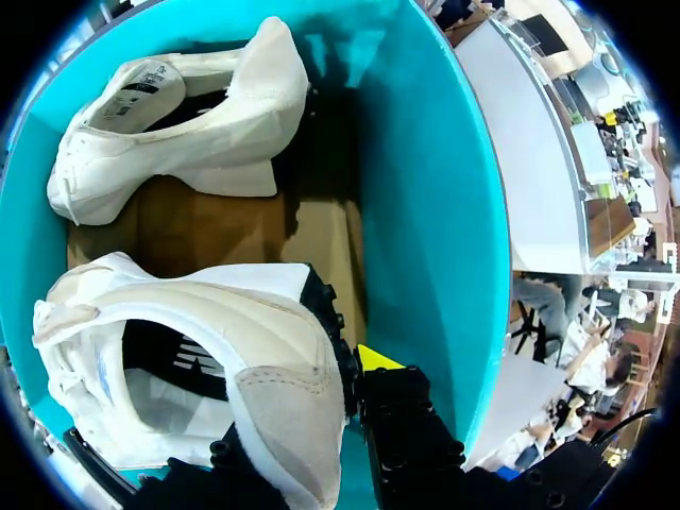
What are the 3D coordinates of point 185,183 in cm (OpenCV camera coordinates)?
(-13.3, -6.7, 15.5)

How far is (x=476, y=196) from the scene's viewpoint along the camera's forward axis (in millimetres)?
72

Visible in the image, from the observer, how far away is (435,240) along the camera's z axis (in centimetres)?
10.0

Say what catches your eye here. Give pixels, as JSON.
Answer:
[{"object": "held shoe", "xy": [267, 362]}]

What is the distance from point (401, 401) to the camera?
0.068 metres

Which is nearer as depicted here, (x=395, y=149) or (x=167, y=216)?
(x=395, y=149)

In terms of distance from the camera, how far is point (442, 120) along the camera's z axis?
0.081m

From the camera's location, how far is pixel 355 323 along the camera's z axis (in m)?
0.193

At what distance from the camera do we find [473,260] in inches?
3.03

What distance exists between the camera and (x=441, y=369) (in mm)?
95

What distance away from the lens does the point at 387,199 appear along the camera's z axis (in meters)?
0.145

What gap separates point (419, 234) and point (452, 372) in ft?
0.238

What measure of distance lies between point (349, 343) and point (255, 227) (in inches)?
5.03

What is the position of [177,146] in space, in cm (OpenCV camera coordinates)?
(-8.2, -5.8, 8.2)

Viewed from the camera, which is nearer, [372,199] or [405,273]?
[405,273]

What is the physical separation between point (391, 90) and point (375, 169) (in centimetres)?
6.2

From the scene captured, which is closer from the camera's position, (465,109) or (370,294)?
(465,109)

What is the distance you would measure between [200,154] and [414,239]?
0.129m
